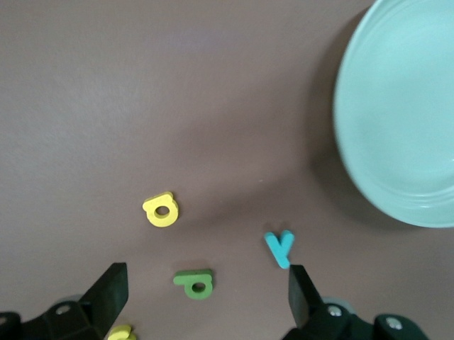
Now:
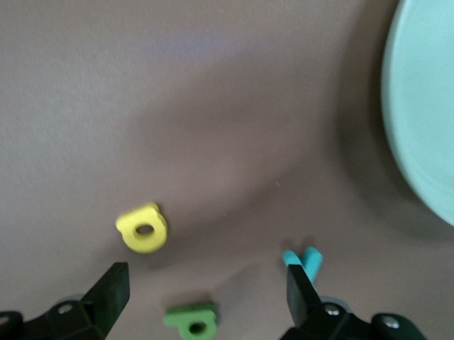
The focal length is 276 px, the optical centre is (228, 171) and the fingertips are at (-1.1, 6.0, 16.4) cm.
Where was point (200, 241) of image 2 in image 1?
[203, 221]
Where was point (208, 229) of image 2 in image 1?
[209, 213]
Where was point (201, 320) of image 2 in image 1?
[202, 282]
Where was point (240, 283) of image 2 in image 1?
[231, 255]
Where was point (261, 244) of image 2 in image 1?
[248, 226]
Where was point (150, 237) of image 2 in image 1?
[166, 215]
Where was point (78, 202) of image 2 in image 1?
[116, 188]
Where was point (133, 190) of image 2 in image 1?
[155, 182]
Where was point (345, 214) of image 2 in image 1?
[312, 206]
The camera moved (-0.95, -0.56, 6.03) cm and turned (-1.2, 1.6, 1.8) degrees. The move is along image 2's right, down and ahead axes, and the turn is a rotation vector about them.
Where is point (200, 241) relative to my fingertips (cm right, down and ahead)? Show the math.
Same point in image 1: (203, 221)
Lens distortion: small
Corrected for the turn = (203, 221) rotated by (1.2, -1.6, -1.8) degrees = (197, 216)
Parallax in y = 216 - 241 = -25 px
Pixels from centre = 216 - 171 = 45 px
Depth = (focal length * move down - pixels from centre * move ahead) / parallax = (276 * (-0.56) - 45 * 6.03) / (-25) = (-154.56 - 271.35) / (-25) = -425.91 / (-25) = 17.0 cm
Right of the camera = (x - centre x) * depth / focal length = (200 - 228) * 17.0 / 276 = -1.7 cm
Down from the camera = (y - centre y) * depth / focal length = (241 - 171) * 17.0 / 276 = 4.3 cm
From the fingertips = (right, down, depth) - fingertips = (-1.7, 4.3, 17.0) - (-1.1, 6.0, 16.4) = (-0.6, -1.7, 0.6) cm
Between the fingers? maybe
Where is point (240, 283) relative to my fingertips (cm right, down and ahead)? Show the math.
Same point in image 1: (231, 255)
Lens distortion: small
Corrected for the turn = (231, 255) rotated by (1.2, -1.6, -1.8) degrees = (226, 249)
Parallax in y = 249 - 283 = -34 px
Pixels from centre = 249 - 171 = 78 px
Depth = (focal length * move down - pixels from centre * move ahead) / parallax = (276 * (-0.56) - 78 * 6.03) / (-34) = (-154.56 - 470.34) / (-34) = -624.9 / (-34) = 18.4 cm
Right of the camera = (x - centre x) * depth / focal length = (240 - 228) * 18.4 / 276 = 0.8 cm
Down from the camera = (y - centre y) * depth / focal length = (283 - 171) * 18.4 / 276 = 7.5 cm
From the fingertips = (right, down, depth) - fingertips = (0.8, 7.5, 18.4) - (-1.1, 6.0, 16.4) = (1.9, 1.5, 2.0) cm
Between the fingers? no
